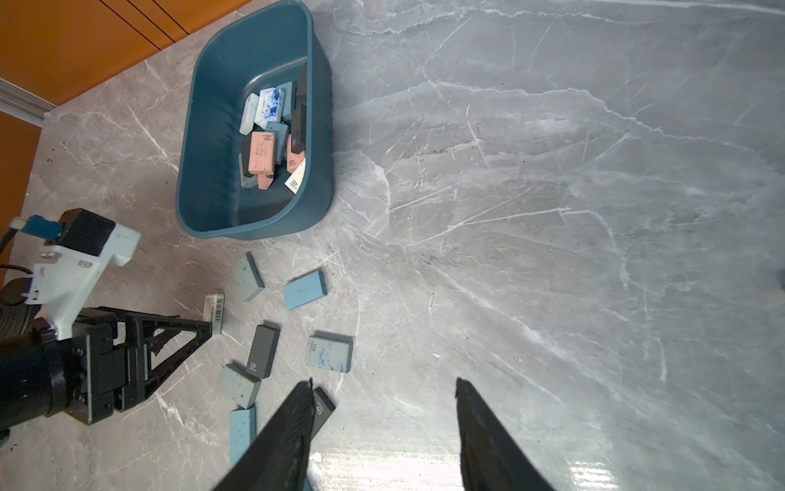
What offset, measured in the gripper's frame, separates the fingertips from the white sleeved eraser at pixel [252, 103], in cm? Answer: 17.2 cm left, then 7.6 cm up, then 32.4 cm forward
What offset, measured in the gripper's frame, separates the fingertips from the pink eraser at pixel [263, 140], in cm? Answer: 13.5 cm left, then 4.4 cm up, then 25.3 cm forward
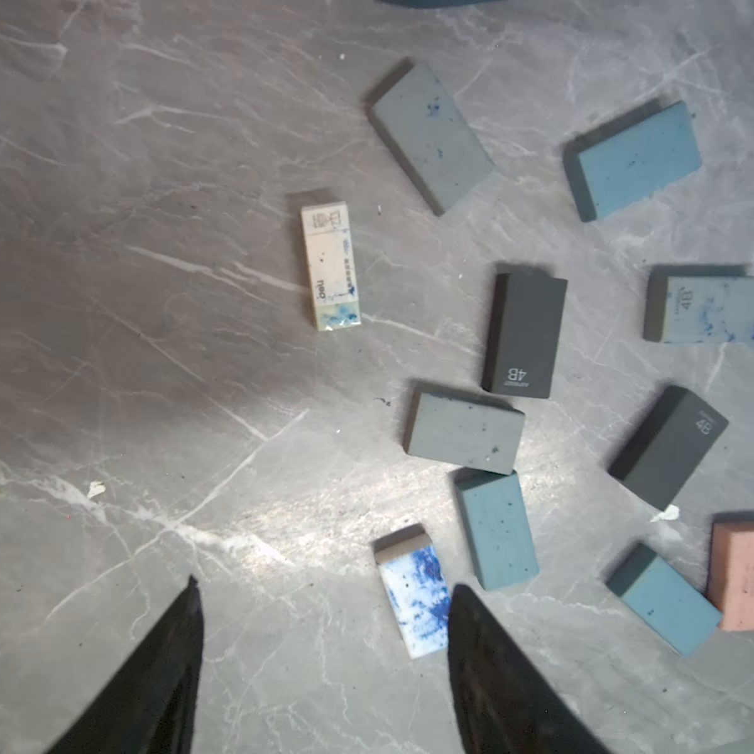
What offset, measured in the gripper's frame, separates the fingertips from the white eraser at pixel [327, 224], in cm? Answer: 0.1 cm left, then 6.3 cm up, then 9.5 cm forward
What offset, measured in the gripper's frame, separates the fingertips from the dark grey eraser at pixel [528, 294], in cm? Answer: 7.7 cm right, then 3.9 cm up, then 9.5 cm forward
